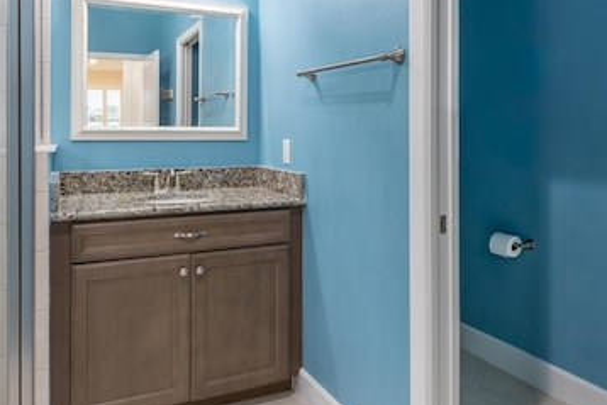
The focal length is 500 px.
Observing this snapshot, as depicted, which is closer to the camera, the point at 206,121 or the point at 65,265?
the point at 65,265

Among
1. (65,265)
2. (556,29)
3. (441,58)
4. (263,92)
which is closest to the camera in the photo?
(441,58)

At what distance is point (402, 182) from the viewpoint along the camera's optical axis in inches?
65.6

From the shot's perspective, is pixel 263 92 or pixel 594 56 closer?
pixel 594 56

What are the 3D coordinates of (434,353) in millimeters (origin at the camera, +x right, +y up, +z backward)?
(392, -444, -1603)

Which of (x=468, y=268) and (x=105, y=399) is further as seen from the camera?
(x=468, y=268)

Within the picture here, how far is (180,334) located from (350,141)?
40.9 inches

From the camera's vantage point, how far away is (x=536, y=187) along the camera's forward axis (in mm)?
2435

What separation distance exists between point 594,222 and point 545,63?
0.74 m

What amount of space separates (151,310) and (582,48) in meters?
2.11

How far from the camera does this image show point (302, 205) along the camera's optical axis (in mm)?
2291

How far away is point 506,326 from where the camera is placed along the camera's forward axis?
2.68 metres

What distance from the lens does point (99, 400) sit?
1.99 m

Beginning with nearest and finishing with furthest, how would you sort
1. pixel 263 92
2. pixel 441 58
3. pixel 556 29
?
pixel 441 58 < pixel 556 29 < pixel 263 92

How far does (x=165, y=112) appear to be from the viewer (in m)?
2.51

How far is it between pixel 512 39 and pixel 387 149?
1221 mm

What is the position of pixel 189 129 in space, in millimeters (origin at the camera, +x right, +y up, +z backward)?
(-601, 387, -2562)

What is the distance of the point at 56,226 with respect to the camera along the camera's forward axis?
184cm

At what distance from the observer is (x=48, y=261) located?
1.72m

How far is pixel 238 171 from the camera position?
2.70 m

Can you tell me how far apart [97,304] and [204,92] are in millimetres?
1187

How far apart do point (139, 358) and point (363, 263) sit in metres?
0.96

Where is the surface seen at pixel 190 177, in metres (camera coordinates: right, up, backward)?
(-0.59, 0.14, -2.58)
